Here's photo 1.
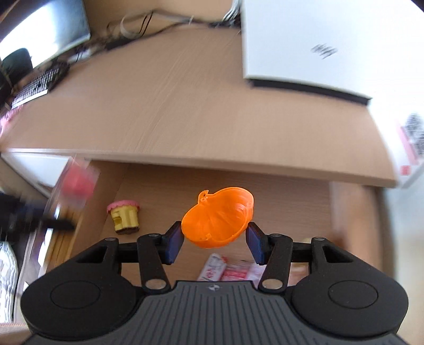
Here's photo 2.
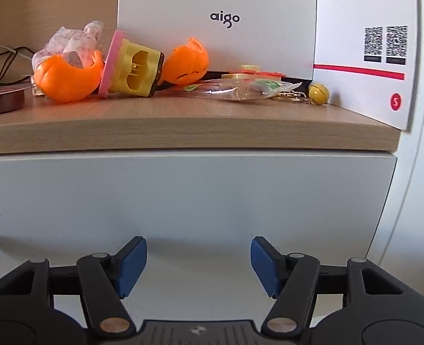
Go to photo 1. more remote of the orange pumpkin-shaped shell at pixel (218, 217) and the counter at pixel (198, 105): the counter
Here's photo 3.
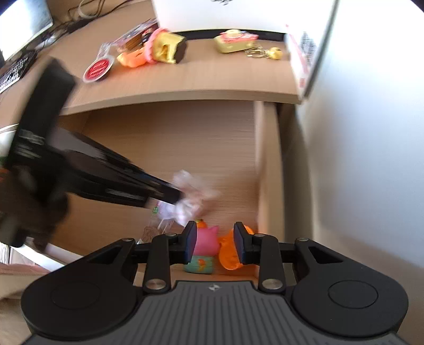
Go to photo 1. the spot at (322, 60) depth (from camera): 208 mm
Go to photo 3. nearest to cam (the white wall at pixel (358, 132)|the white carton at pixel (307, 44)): the white wall
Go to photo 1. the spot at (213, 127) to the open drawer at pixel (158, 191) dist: 164 mm
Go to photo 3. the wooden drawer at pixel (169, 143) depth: 350 mm
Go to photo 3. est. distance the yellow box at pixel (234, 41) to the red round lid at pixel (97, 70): 247 mm
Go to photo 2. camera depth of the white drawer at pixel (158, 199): 160 mm
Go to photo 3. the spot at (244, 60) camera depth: 271 mm
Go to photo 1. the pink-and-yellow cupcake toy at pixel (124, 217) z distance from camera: 303 mm
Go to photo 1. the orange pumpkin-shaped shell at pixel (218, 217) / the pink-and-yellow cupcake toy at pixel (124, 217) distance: 234 mm
